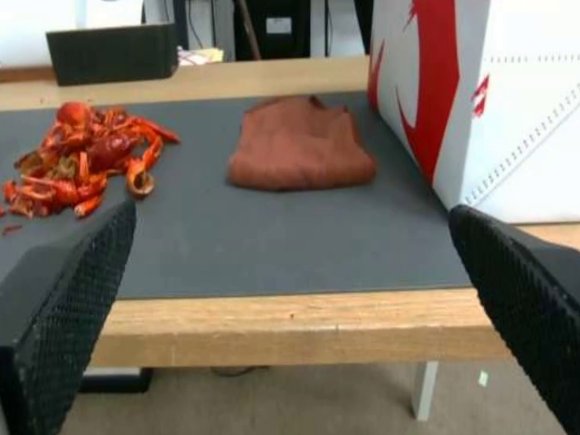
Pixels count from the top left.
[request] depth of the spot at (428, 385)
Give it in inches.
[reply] 45.1 in.
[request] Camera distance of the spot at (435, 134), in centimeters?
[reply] 38.9 cm.
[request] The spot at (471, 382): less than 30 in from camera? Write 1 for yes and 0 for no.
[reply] 0
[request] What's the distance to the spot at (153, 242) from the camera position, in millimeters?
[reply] 350 mm.
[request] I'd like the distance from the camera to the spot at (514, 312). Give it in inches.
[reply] 4.1 in.
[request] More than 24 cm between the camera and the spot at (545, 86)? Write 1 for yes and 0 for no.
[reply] 1
